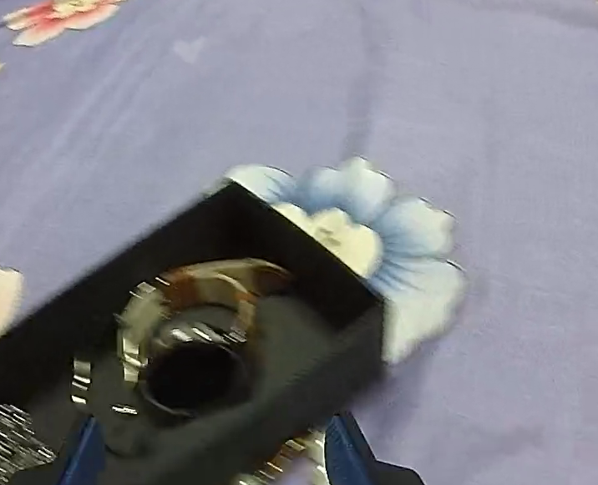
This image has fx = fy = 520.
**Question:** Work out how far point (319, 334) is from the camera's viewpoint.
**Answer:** ~20.7cm

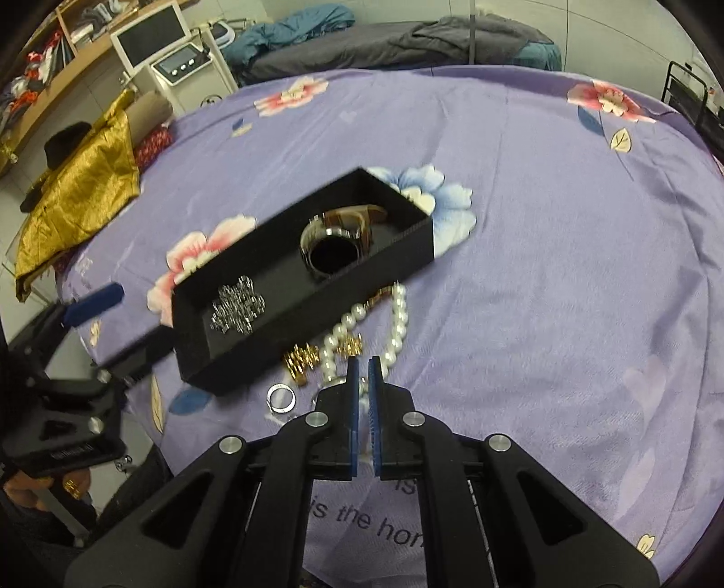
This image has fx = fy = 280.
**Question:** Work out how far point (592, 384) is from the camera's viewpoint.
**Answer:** ~11.8cm

